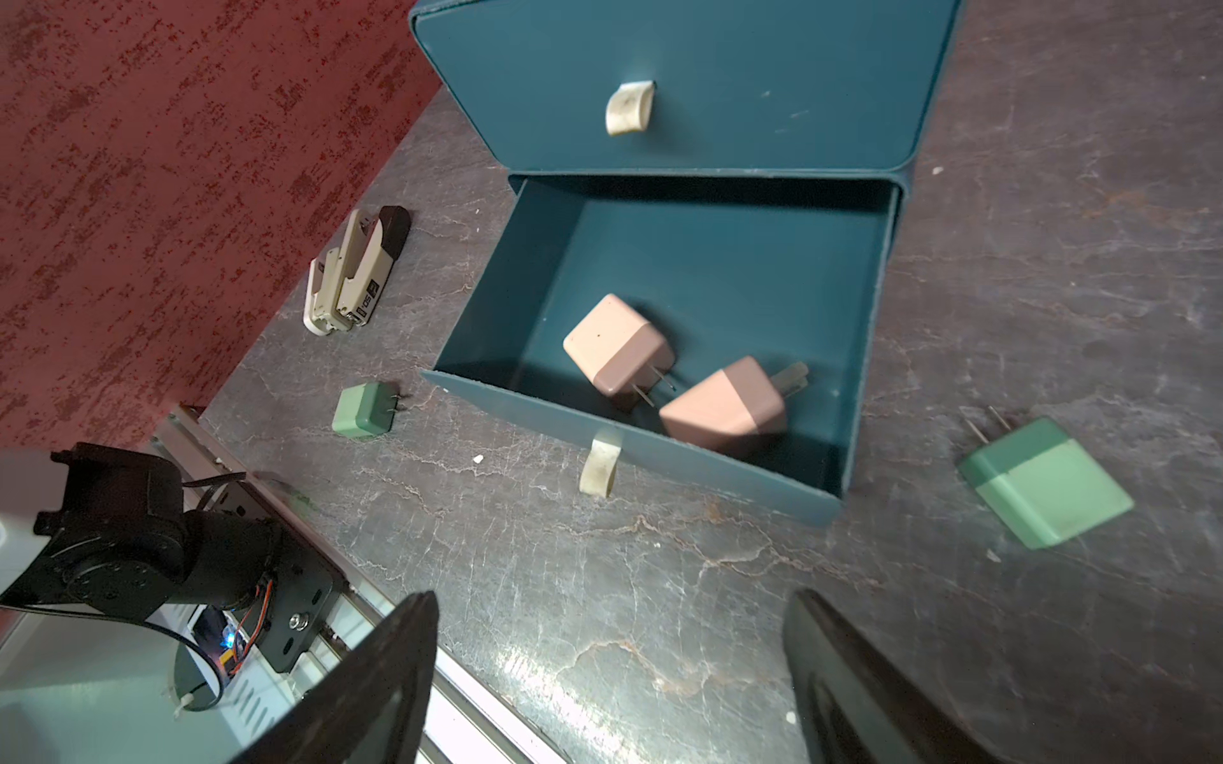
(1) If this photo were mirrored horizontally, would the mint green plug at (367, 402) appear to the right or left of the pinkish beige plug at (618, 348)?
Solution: Right.
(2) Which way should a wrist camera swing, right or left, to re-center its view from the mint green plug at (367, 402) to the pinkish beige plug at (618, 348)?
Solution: Right.
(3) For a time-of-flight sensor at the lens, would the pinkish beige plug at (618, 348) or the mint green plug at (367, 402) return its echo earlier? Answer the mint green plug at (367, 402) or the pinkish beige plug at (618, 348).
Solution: The pinkish beige plug.
